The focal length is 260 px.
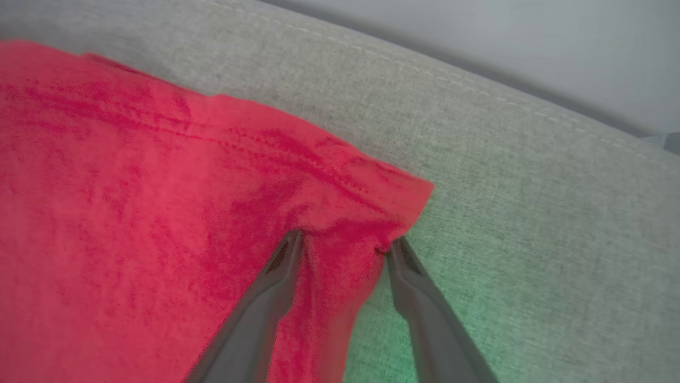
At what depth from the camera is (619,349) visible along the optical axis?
13.0 centimetres

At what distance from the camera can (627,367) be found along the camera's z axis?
0.127 meters

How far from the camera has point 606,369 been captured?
0.127 meters

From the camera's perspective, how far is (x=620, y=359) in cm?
12.9
